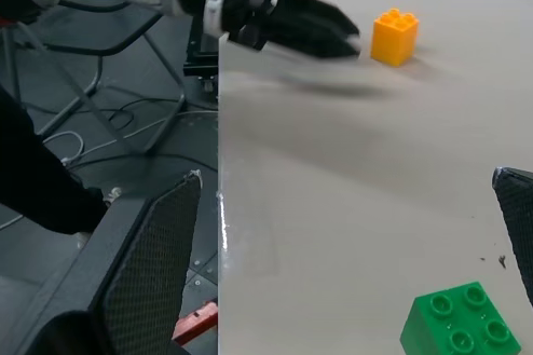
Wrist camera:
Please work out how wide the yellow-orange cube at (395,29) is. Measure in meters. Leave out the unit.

0.039

